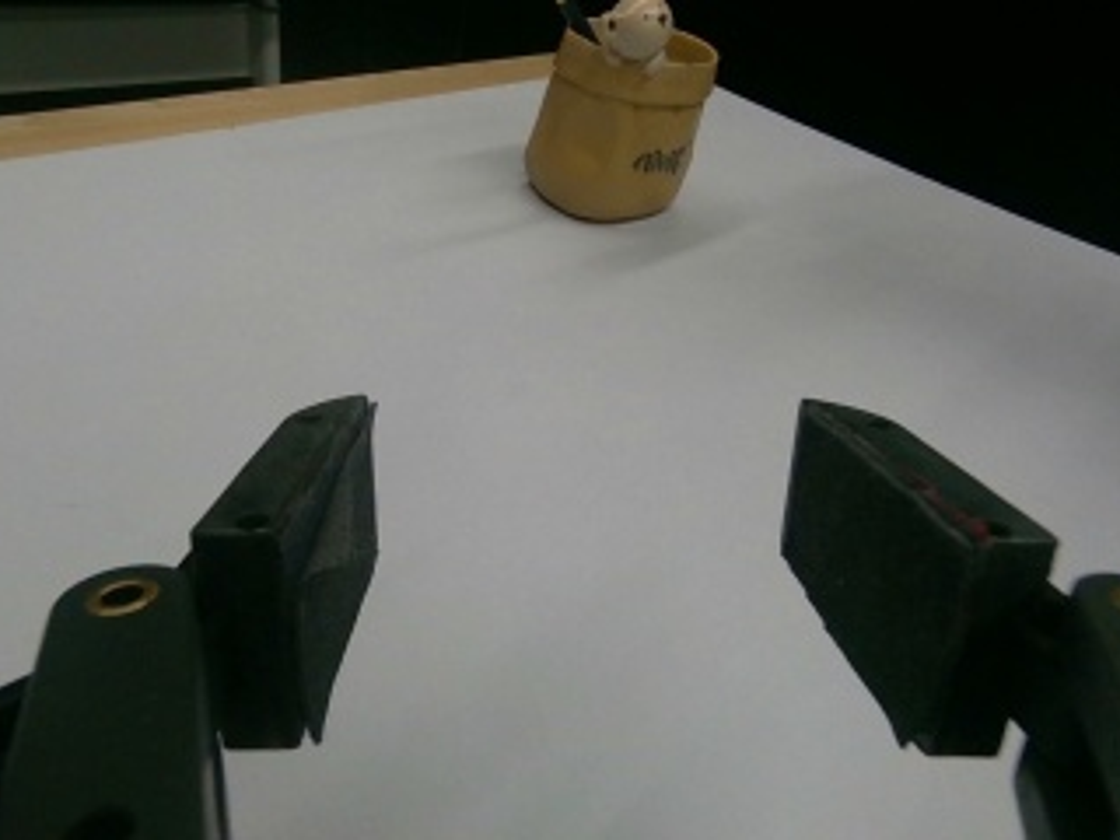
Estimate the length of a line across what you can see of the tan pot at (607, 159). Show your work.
Physical size ~ 7.3 cm
Edges: (545, 99), (689, 142)
Apparent size = sqrt((689 - 545)**2 + (142 - 99)**2) = 150 px
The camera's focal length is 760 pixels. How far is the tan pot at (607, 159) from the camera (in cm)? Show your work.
Depth = focal length * physical size / apparent size = 760 * 7.3 / 150 = 37.0 cm
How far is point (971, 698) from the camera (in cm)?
7.2
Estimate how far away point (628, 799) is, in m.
0.17
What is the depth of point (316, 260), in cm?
31.3
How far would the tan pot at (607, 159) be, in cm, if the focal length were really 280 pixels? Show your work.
Depth = focal length * physical size / apparent size = 280 * 7.3 / 150 = 13.6 cm
